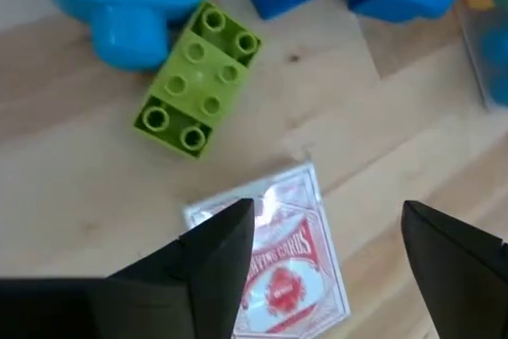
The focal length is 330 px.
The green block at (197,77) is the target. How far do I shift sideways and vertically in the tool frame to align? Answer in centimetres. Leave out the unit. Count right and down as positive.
[-5.4, -3.8]
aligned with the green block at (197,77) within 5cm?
no
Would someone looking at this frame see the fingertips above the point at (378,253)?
yes
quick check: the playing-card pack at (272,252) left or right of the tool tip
left
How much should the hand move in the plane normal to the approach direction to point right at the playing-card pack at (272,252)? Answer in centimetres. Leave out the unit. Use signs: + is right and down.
[-2.4, 5.4]
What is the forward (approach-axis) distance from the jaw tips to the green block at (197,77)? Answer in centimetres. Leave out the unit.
4.8
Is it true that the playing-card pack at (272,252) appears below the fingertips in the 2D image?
yes
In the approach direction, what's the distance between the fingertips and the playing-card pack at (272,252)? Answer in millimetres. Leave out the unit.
52
